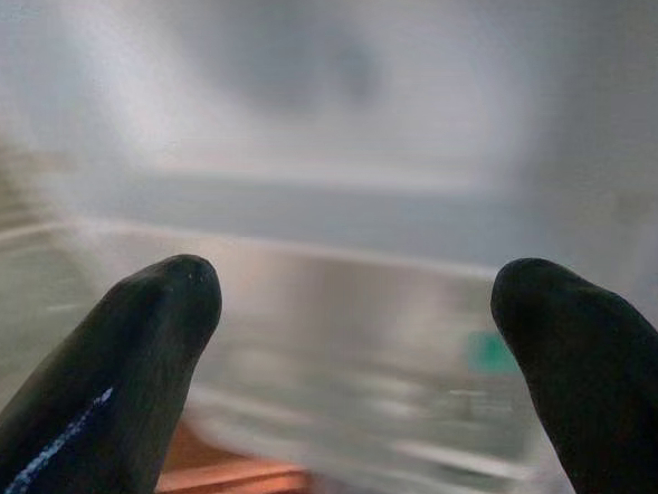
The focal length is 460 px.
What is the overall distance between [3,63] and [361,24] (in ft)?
0.62

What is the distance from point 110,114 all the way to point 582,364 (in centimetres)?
31.5

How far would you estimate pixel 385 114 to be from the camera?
0.865ft

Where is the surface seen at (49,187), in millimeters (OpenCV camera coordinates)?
(-173, -37, 282)

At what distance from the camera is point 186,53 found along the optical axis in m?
0.27

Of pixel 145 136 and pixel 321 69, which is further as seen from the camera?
pixel 145 136

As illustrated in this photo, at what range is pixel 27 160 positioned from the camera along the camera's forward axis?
0.27 metres

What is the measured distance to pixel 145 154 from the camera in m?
0.33

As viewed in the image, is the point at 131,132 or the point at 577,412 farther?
the point at 131,132

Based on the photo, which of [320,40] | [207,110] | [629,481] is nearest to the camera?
[629,481]

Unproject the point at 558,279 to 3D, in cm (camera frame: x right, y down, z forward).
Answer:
(4.3, 0.6, 8.5)

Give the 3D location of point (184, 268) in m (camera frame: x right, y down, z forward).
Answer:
(-0.028, 0.004, 0.089)

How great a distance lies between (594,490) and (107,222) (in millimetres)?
313

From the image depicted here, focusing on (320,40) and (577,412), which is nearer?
(577,412)

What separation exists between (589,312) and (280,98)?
23.7 cm

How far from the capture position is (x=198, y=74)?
11.03 inches

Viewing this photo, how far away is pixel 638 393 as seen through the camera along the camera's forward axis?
0.202 feet

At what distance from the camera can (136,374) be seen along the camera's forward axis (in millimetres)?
63

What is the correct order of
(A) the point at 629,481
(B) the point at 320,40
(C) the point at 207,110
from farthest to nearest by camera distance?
(C) the point at 207,110 → (B) the point at 320,40 → (A) the point at 629,481

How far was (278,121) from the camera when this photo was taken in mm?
287

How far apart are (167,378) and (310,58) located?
218 mm

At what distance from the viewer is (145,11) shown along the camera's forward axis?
0.852ft
